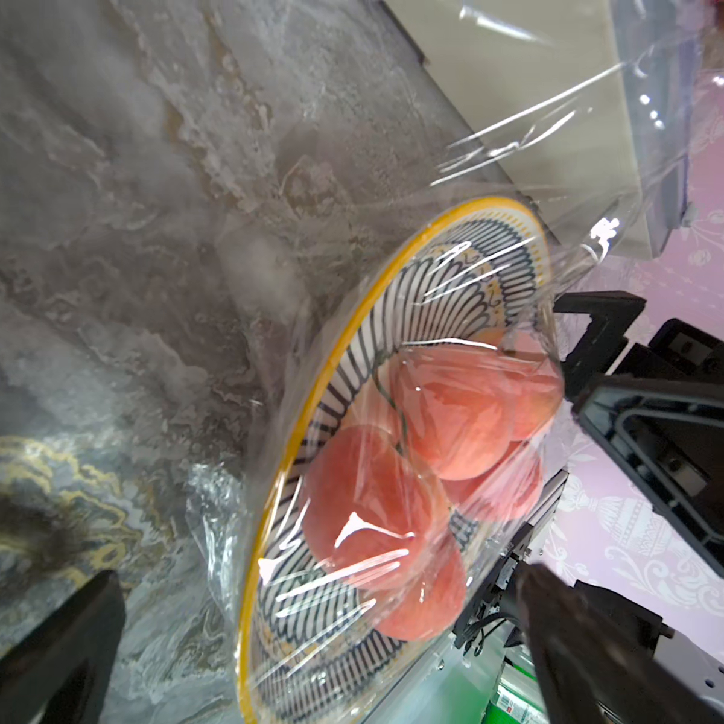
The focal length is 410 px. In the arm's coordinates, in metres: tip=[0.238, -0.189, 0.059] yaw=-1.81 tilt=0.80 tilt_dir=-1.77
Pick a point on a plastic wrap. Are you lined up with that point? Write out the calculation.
Plastic wrap: pixel (366, 519)
Spot straight below the gripper: (263, 529)
Offset right in the picture ≈ 0.023 m
Offset up in the picture ≈ -0.003 m
Picture right, in the arm's axes = (cos(yaw), sin(yaw)) = (cos(-1.81), sin(-1.81)) = (-0.237, -0.972)
Picture up, in the arm's axes = (-sin(yaw), cos(yaw)) = (0.972, -0.237)
Move = offset right · picture right + offset up · picture up = 0.023 · (-0.237, -0.972) + (-0.003) · (0.972, -0.237) = (-0.008, -0.022) m
Target = tip + move = (0.238, -0.189) + (-0.008, -0.022) = (0.230, -0.211) m
Distance to move = √((-0.008)² + (-0.022)²) = 0.023 m
Lined up (within 0.02 m)? 0.023 ≥ 0.02, so no
